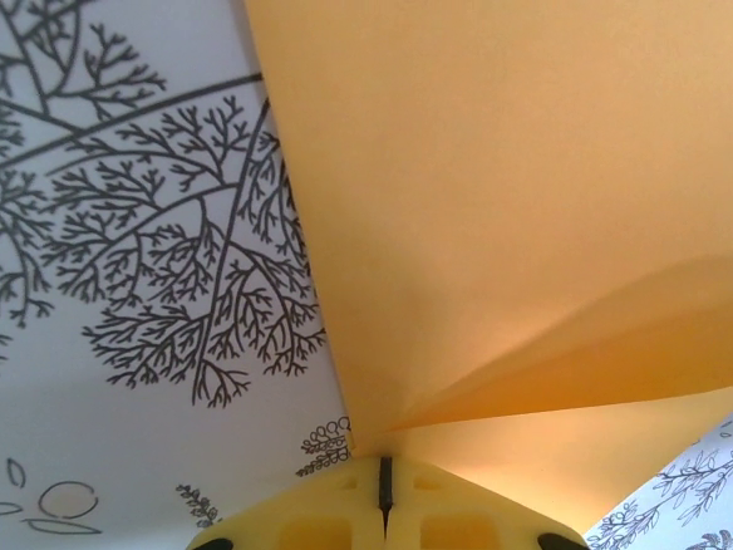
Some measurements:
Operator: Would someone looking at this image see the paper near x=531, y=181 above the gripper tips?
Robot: yes
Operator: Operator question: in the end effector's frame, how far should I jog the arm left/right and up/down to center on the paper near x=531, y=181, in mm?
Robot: right by 23 / up by 55
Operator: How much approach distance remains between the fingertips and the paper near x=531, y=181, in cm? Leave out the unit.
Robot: 1
